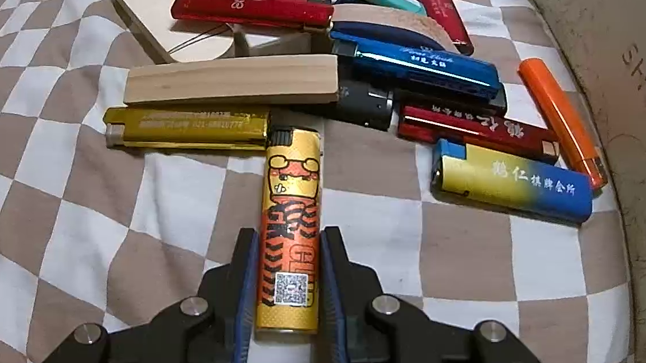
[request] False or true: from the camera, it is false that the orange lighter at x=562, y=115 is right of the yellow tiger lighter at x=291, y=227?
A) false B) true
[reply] A
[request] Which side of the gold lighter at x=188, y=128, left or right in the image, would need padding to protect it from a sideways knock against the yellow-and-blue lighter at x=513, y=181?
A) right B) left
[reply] A
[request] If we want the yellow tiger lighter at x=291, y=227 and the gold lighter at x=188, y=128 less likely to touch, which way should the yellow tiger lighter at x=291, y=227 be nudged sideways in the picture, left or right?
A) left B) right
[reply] B
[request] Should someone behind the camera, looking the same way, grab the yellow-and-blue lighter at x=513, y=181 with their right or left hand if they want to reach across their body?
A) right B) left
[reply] B
